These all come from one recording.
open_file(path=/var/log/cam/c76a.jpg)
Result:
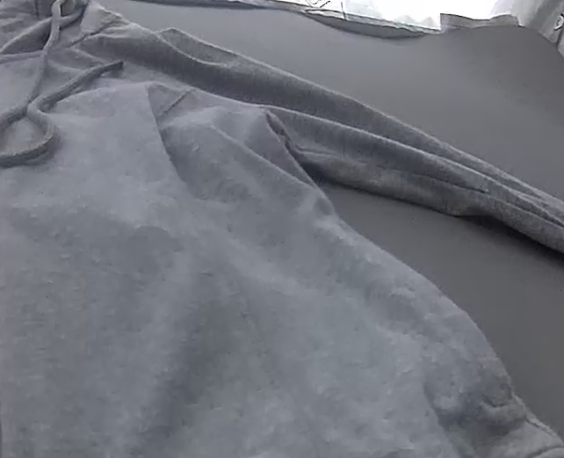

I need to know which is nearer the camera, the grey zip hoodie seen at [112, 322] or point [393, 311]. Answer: The grey zip hoodie seen at [112, 322]
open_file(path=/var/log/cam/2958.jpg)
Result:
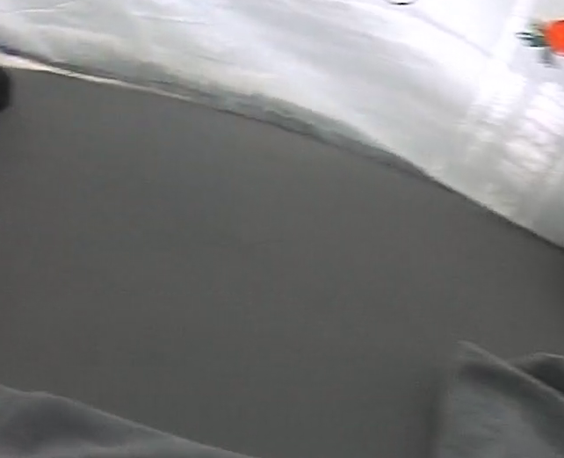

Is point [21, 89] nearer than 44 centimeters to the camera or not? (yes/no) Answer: No
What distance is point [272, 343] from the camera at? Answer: 33.0 centimeters
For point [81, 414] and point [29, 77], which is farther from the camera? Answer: Point [29, 77]
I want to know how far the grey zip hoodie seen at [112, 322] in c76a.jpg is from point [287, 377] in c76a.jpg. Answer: 6.0 centimeters
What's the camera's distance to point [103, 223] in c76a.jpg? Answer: 24.5 centimeters
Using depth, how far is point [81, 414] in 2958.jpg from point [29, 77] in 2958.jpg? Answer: 49.5 centimeters
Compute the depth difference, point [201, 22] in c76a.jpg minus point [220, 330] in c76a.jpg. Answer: 40.1 centimeters
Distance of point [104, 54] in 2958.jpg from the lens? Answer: 65.6 centimeters
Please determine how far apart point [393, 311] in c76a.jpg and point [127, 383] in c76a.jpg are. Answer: 10.3 centimeters
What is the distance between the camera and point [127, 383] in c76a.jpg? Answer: 18.8 centimeters
